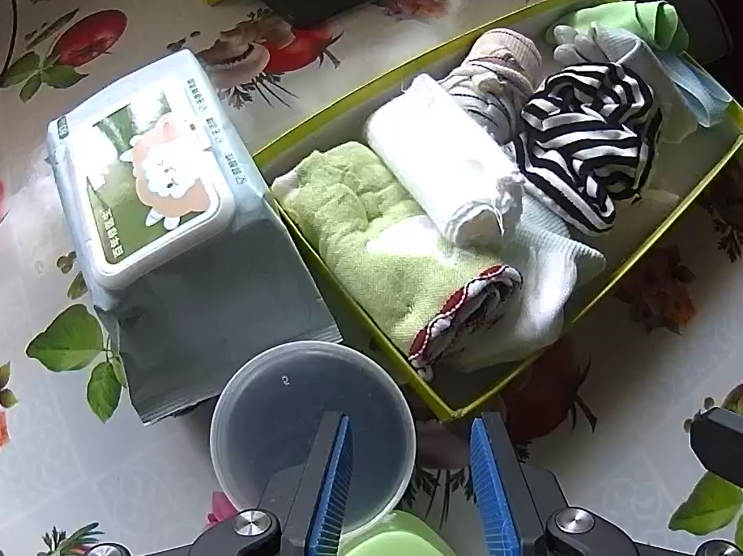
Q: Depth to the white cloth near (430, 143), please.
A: 21.3 centimeters
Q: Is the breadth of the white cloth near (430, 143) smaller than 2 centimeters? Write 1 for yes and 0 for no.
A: 0
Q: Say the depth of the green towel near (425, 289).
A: 18.4 centimeters
